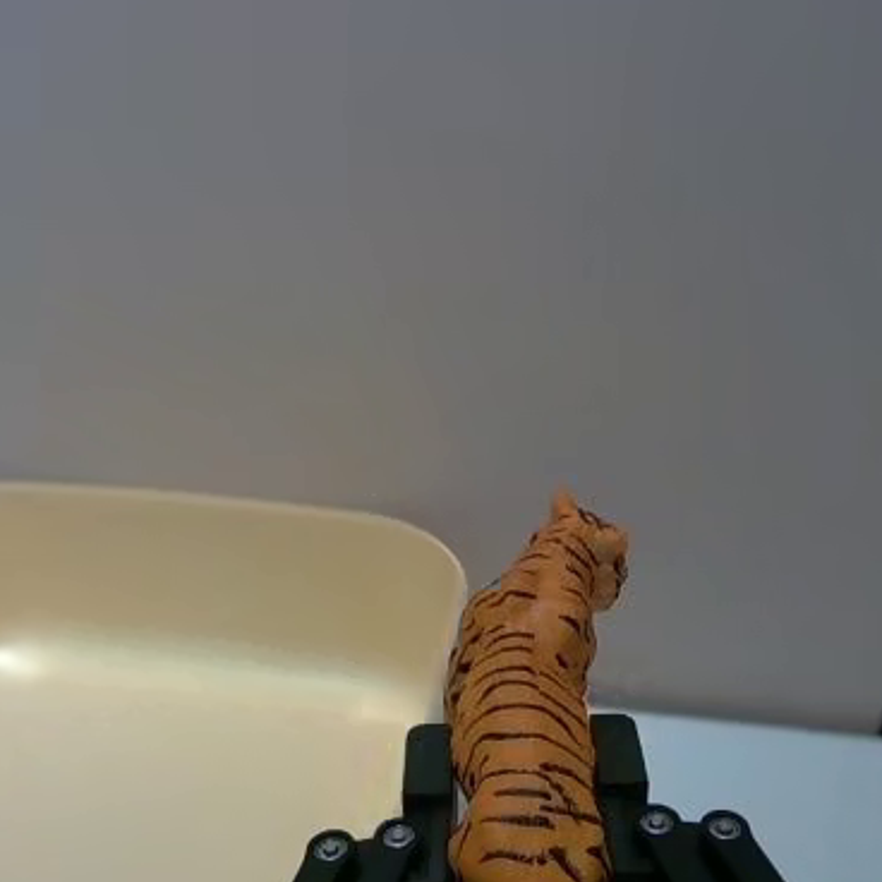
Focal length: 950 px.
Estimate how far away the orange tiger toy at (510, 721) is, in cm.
16.3
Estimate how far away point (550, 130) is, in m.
0.284
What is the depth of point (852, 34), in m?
0.257
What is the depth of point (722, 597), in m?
0.370
